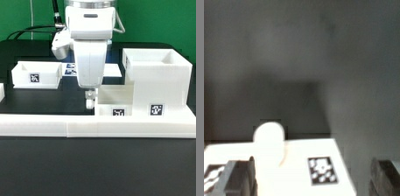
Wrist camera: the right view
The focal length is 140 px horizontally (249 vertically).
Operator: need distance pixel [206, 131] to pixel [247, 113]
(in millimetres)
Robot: 36 millimetres
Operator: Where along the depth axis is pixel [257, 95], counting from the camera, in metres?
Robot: It's 0.119 metres away.
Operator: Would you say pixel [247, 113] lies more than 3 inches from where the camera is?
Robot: yes
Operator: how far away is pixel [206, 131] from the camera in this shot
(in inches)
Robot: The camera is 4.7 inches from pixel [206, 131].
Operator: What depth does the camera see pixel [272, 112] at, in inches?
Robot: About 4.9 inches.
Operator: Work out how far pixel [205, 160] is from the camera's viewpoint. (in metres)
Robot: I'd estimate 0.108 metres.
